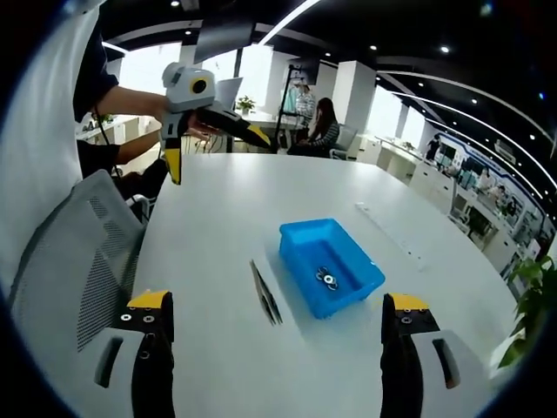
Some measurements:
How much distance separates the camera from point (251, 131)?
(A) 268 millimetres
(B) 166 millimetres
(A) 268 millimetres
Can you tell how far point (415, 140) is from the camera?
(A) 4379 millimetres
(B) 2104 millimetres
(A) 4379 millimetres
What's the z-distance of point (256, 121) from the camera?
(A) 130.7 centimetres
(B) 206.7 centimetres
(B) 206.7 centimetres
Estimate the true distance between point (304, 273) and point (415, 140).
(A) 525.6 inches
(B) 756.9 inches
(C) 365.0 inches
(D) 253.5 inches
(D) 253.5 inches
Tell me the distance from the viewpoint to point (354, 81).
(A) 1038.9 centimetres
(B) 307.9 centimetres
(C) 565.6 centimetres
(B) 307.9 centimetres
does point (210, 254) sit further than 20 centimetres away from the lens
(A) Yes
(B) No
(A) Yes
